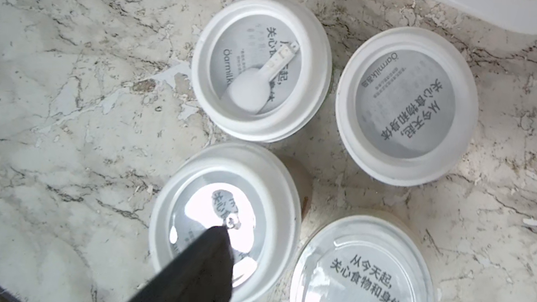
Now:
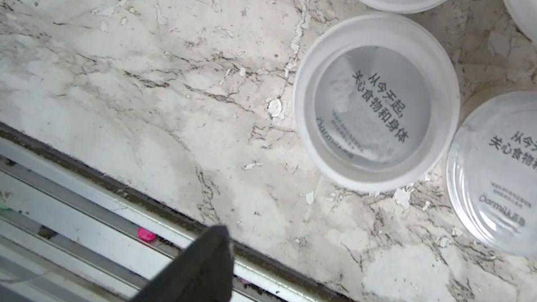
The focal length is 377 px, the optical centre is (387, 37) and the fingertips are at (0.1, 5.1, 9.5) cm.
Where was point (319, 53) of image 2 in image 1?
[177, 177]
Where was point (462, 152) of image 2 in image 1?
[306, 274]
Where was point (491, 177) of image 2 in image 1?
[333, 301]
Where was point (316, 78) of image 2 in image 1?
[172, 200]
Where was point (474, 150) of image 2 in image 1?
[317, 272]
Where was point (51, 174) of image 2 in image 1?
out of view
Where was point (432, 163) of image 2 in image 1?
[270, 283]
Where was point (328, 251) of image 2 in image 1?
out of view
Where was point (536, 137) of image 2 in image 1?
[373, 261]
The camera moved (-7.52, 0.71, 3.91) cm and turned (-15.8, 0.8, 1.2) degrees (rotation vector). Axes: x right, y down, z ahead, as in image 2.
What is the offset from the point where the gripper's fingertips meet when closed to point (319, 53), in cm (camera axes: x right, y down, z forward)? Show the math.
Match in image 1: (177, 177)
Lens distortion: small
Corrected for the turn = (177, 177) rotated by (15.8, -0.8, -1.2) degrees = (185, 72)
Disparity in x = 185 - 319 = -134 px
Pixels from centre = 185 - 387 = -202 px
Depth = (focal length * move right - pixels from centre * move ahead) / disparity = (377 * (-7.52) - (-202) * 3.91) / (-134) = (-2835.04 - (-789.82)) / (-134) = -2045.22 / (-134) = 15.3 cm
Right of the camera = (x - centre x) * depth / focal length = (319 - 387) * 15.3 / 377 = -2.8 cm
Down from the camera = (y - centre y) * depth / focal length = (53 - 37) * 15.3 / 377 = 0.6 cm
Offset = (right, down, depth) - fingertips = (-2.8, 0.6, 15.3) - (0.1, 5.1, 9.5) = (-2.9, -4.5, 5.8) cm
Between the fingers? no
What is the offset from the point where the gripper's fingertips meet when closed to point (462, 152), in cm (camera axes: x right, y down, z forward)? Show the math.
Match in image 1: (306, 274)
Lens distortion: small
Corrected for the turn = (306, 274) rotated by (15.8, -0.8, -1.2) degrees = (314, 150)
Disparity in x = 314 - 462 = -148 px
Pixels from centre = 314 - 387 = -73 px
Depth = (focal length * move right - pixels from centre * move ahead) / disparity = (377 * (-7.52) - (-73) * 3.91) / (-148) = (-2835.04 - (-285.43)) / (-148) = -2549.61 / (-148) = 17.2 cm
Right of the camera: about 3.4 cm
Down from the camera: about 4.9 cm
Offset = (right, down, depth) - fingertips = (3.4, 4.9, 17.2) - (0.1, 5.1, 9.5) = (3.3, -0.2, 7.7) cm
Between the fingers? no
